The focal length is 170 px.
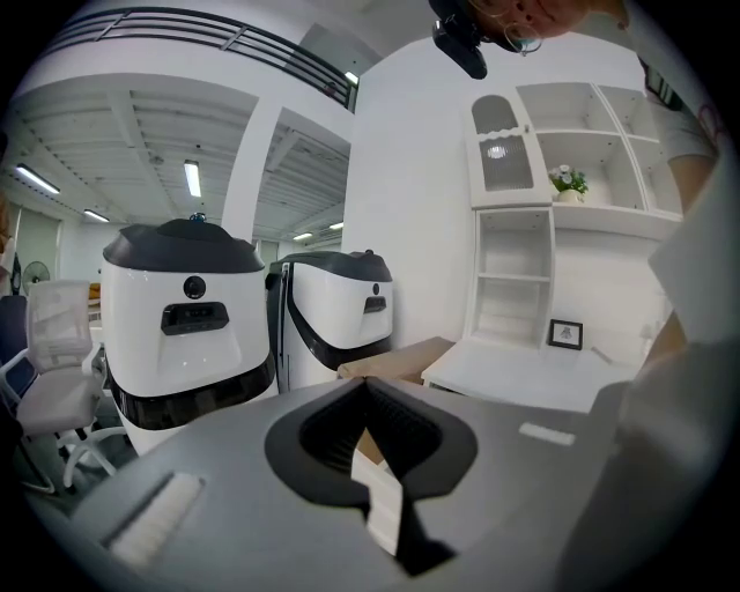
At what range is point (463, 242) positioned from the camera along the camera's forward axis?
2.690ft

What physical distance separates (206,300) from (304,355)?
17.25 inches

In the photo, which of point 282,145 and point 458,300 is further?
point 282,145

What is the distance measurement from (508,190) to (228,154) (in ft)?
10.146

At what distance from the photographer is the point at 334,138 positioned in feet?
4.584

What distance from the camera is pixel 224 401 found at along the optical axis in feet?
1.190

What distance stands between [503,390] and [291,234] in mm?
6290

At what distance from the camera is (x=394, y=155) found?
1111 millimetres

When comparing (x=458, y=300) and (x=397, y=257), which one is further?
(x=397, y=257)

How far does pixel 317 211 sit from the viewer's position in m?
3.951

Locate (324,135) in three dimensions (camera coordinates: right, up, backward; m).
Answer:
(-0.417, 1.571, -1.358)

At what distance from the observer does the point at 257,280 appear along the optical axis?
484 millimetres

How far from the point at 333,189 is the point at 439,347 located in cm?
321.4

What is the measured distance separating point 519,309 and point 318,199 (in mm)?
3793

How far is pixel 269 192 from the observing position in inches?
114.82

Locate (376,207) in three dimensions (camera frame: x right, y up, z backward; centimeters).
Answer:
(7.6, 66.0, -125.3)

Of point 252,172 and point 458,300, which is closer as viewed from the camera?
point 458,300

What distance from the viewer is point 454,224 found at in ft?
2.771

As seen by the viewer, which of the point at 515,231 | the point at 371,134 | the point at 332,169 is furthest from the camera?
the point at 332,169

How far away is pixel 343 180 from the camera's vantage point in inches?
104.42

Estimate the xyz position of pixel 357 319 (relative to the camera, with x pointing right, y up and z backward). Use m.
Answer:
(-0.035, -0.107, -0.711)

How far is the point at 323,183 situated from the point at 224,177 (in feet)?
5.689

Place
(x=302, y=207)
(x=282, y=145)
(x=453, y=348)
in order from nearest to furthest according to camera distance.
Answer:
(x=453, y=348) → (x=282, y=145) → (x=302, y=207)
